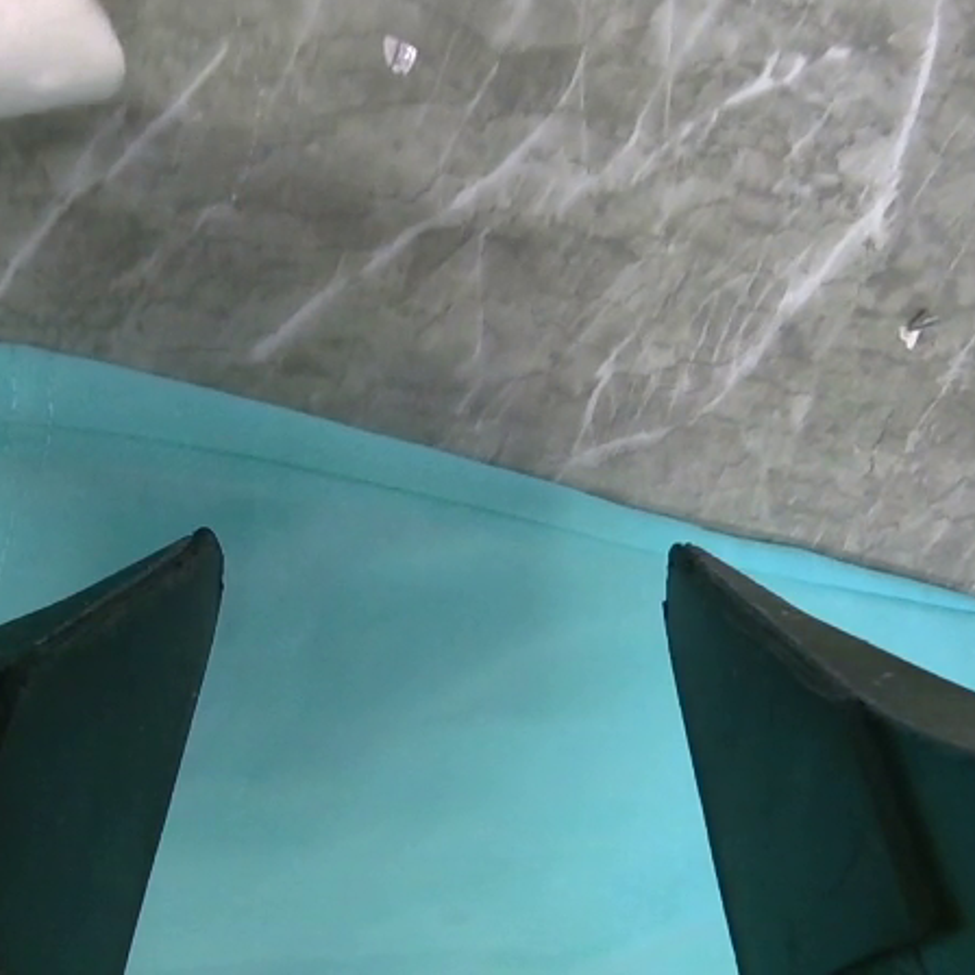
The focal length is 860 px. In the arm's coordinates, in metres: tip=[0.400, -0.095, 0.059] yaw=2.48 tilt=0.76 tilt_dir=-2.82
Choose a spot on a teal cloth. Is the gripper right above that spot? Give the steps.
Teal cloth: at (436, 758)
Spot straight below the gripper: (355, 490)
Gap right in the image: about 0.021 m
Gap up in the image: about -0.077 m
Image right, in the arm's axes = (cos(yaw), sin(yaw)) = (cos(2.48), sin(2.48)) = (-0.789, 0.614)
Image up, in the arm's axes = (-sin(yaw), cos(yaw)) = (-0.614, -0.789)
Move = gap right * image right + gap up * image up = 0.021 * (-0.789, 0.614) + (-0.077) * (-0.614, -0.789) = (0.031, 0.074) m
Goal = tip + move = (0.400, -0.095) + (0.031, 0.074) = (0.431, -0.021) m
Length of the move = sqrt(0.031^2 + 0.074^2) = 0.080 m
Lined up (within 0.02 m)? 0.080 >= 0.02, so no
